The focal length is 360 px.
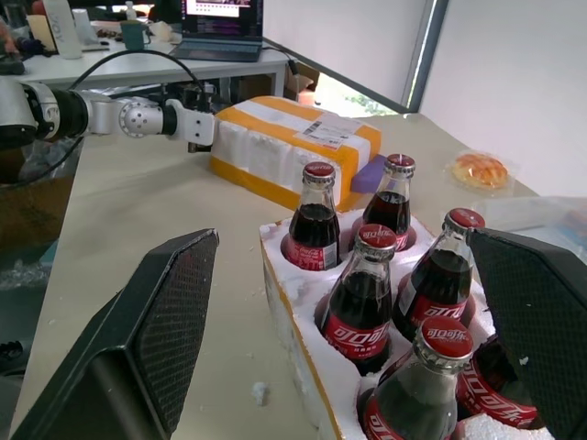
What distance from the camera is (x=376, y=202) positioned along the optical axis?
0.35 m

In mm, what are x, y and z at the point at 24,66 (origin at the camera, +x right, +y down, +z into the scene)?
(-881, -511, 1194)

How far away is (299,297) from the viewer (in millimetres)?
299

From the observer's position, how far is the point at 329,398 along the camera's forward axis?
0.23 meters

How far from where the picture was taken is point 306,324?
0.28 metres

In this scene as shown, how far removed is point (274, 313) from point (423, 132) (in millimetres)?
648

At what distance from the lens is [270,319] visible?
39.7 centimetres

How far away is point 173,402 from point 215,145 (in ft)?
1.87

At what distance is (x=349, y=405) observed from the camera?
0.23 m

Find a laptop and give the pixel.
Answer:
(221,27)

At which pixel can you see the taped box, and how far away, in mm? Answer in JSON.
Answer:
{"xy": [285, 148], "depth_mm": 534}

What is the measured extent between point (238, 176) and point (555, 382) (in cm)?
56.9

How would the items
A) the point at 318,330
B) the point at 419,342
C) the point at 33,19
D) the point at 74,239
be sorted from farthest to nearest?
the point at 33,19
the point at 74,239
the point at 318,330
the point at 419,342

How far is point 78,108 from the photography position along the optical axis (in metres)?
0.45

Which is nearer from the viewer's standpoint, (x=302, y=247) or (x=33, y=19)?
(x=302, y=247)

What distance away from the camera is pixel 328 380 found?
0.796 ft

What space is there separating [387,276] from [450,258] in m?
0.06

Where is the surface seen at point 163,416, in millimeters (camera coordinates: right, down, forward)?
(-23, 35, 65)
